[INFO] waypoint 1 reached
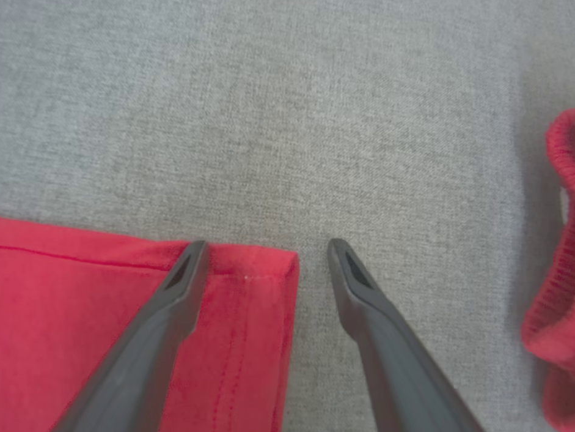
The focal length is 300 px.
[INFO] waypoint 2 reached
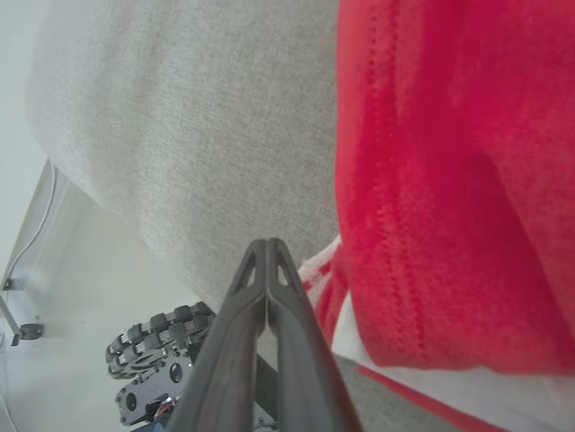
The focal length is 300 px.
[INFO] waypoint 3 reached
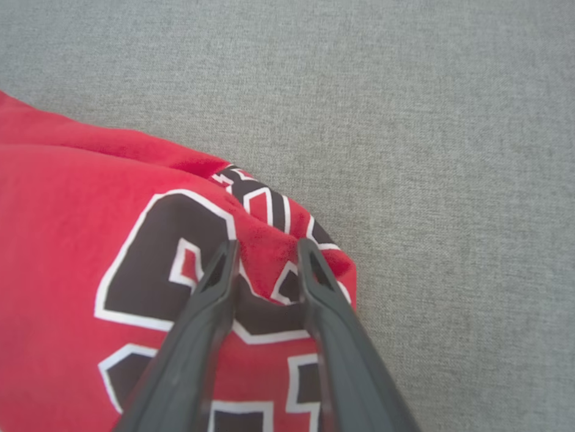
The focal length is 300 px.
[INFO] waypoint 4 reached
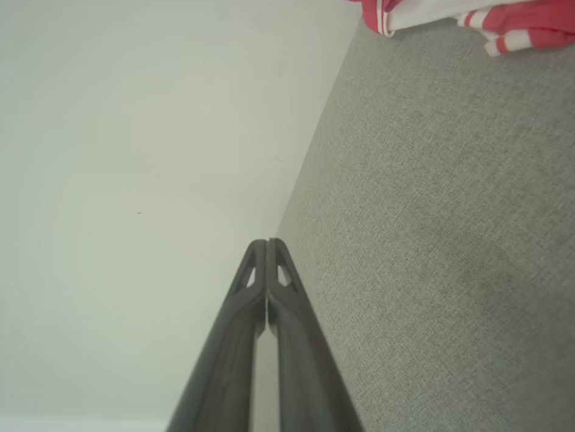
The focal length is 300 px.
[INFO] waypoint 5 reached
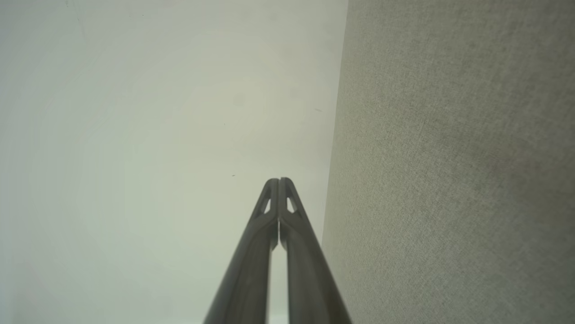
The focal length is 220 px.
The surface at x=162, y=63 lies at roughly 38.4cm from the camera.
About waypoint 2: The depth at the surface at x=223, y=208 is 14.5cm.
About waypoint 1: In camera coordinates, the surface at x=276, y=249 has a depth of 10.5cm.
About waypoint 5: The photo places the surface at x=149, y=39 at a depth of 36.6cm.
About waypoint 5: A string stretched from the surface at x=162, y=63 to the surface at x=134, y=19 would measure 7.5cm.
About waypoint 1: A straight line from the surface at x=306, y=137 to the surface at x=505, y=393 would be 12.7cm long.
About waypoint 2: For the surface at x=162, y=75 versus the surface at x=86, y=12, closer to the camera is the surface at x=162, y=75.
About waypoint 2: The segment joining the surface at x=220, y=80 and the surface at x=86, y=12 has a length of 22.2cm.
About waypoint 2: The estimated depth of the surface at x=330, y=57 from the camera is 12.2cm.
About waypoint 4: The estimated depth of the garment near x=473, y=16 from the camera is 17.8cm.
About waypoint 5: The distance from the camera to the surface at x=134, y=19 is 35.2cm.
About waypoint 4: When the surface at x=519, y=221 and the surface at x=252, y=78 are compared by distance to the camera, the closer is the surface at x=519, y=221.
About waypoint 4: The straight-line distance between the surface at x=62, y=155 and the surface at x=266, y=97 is 33.8cm.
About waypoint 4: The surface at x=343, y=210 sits 31.4cm from the camera.
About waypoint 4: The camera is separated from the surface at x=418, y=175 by 21.7cm.
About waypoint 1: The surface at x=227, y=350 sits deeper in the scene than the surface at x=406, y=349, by 3.6cm.
